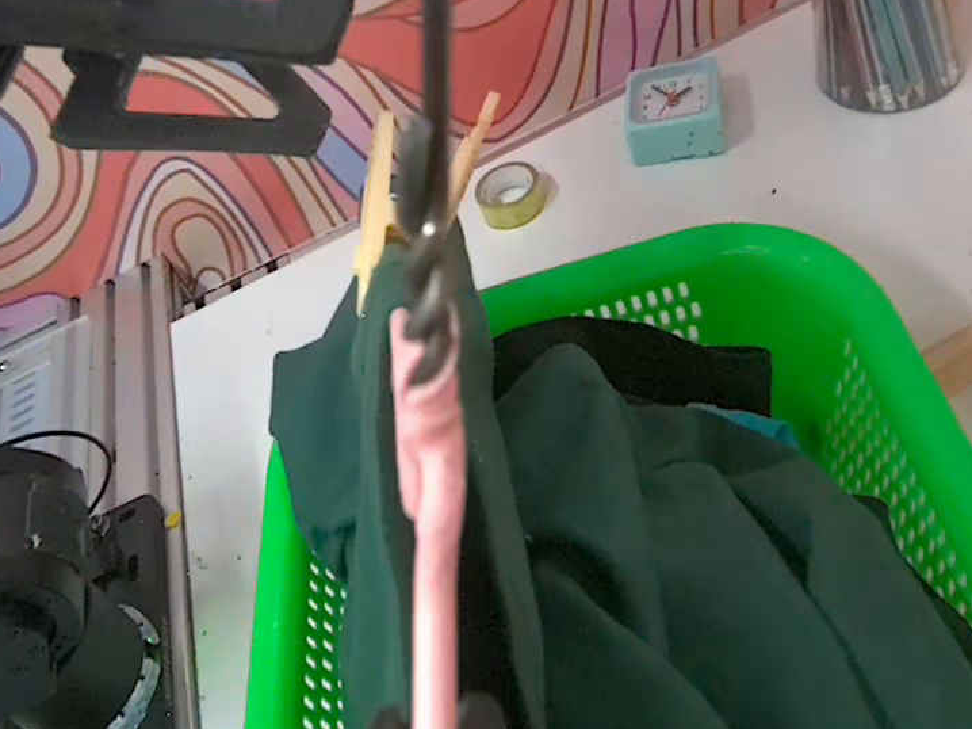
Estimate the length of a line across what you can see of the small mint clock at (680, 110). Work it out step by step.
True span ≈ 6.0 cm
Edges: (625, 119), (721, 104)
Span in pixels = √((721 − 625)² + (119 − 104)²) = 97 px
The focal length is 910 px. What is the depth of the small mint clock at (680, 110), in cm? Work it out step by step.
Depth = focal length × true span / span in pixels = 910 × 6.0 / 97 = 56.3 cm
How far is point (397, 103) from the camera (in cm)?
68.4
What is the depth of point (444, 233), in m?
0.08
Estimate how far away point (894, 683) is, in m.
0.26
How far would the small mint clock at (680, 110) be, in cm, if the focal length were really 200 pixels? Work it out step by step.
Depth = focal length × true span / span in pixels = 200 × 6.0 / 97 = 12.4 cm
